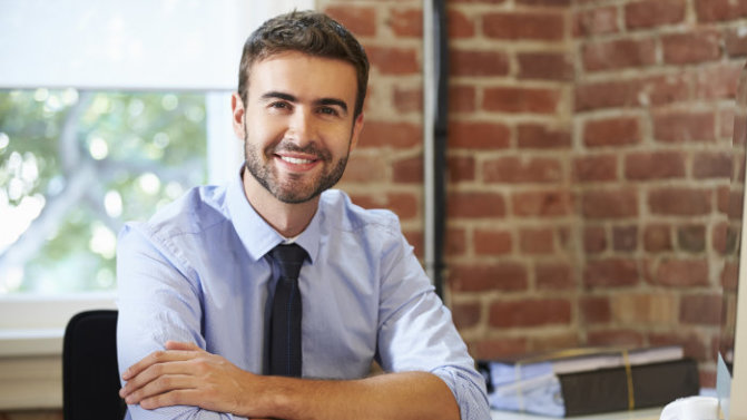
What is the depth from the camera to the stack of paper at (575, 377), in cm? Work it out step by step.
Edge pixels: (487, 393), (698, 371)
Physical size parallel to the image plane: about 32.4 cm
Size in the image = sqrt((698 - 487)^2 + (393 - 371)^2) = 212 px
Focal length: about 2080 px
Distance from the camera = focal length * physical size / size in the image = 2080 * 32.4 / 212 = 317.9 cm
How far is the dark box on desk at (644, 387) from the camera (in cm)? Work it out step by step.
Edge pixels: (560, 397), (700, 377)
Physical size parallel to the image plane: about 21.5 cm
Size in the image = sqrt((700 - 560)^2 + (397 - 377)^2) = 141 px
Distance from the camera = focal length * physical size / size in the image = 2080 * 21.5 / 141 = 317.2 cm
